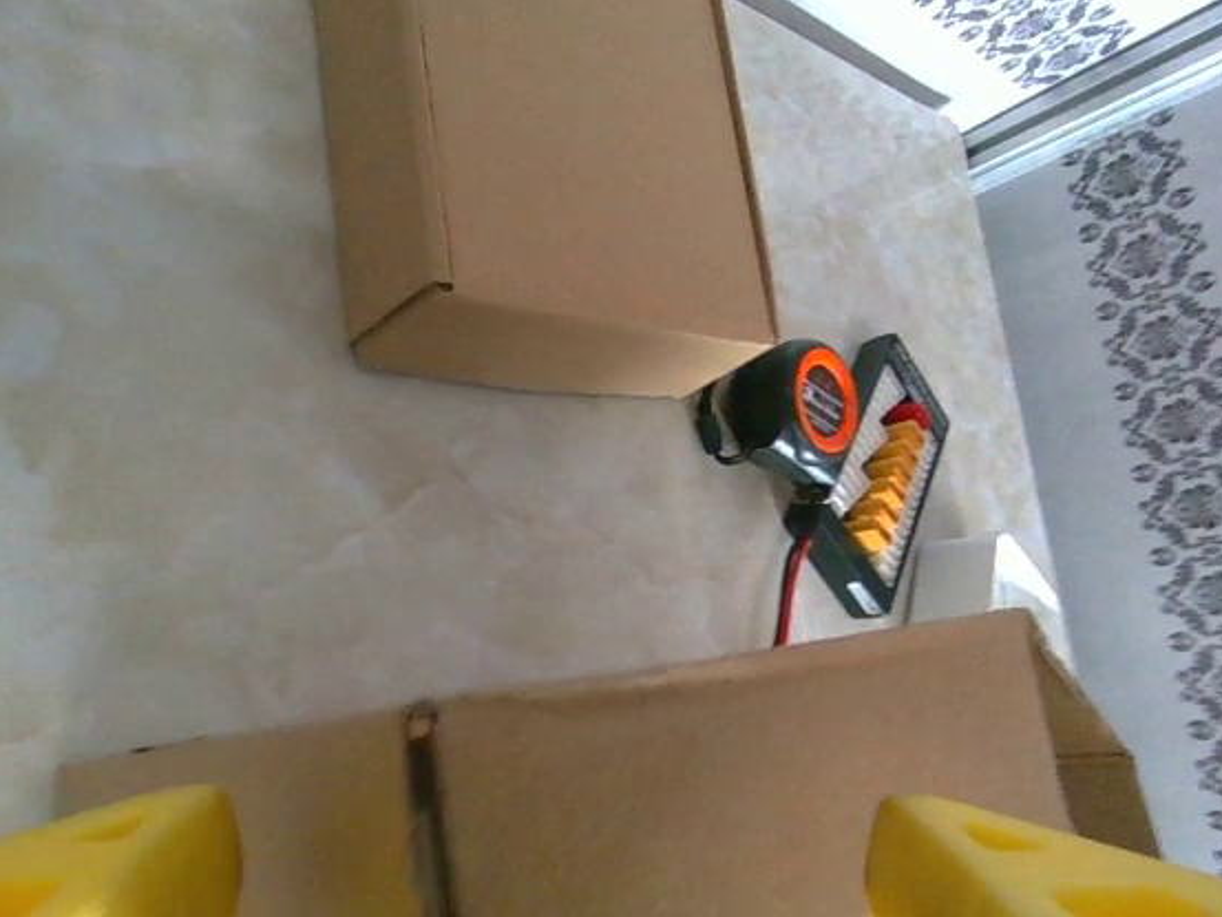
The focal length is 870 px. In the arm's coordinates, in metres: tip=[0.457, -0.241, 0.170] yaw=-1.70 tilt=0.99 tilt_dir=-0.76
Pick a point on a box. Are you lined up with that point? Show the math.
Box: pixel (549, 228)
Spot straight below the gripper: (531, 833)
Gap right in the picture: about 0.078 m
Gap up in the picture: about 0.158 m
Picture right, in the arm's axes = (cos(yaw), sin(yaw)) = (cos(-1.70), sin(-1.70)) = (-0.129, -0.992)
Picture up, in the arm's axes = (-sin(yaw), cos(yaw)) = (0.992, -0.129)
Move = gap right * picture right + gap up * picture up = 0.078 * (-0.129, -0.992) + 0.158 * (0.992, -0.129) = (0.147, -0.098) m
Target = tip + move = (0.457, -0.241) + (0.147, -0.098) = (0.604, -0.339) m
Length of the move = sqrt(0.147^2 + (-0.098)^2) = 0.177 m
Lined up (within 0.02 m)? 0.177 >= 0.02, so no
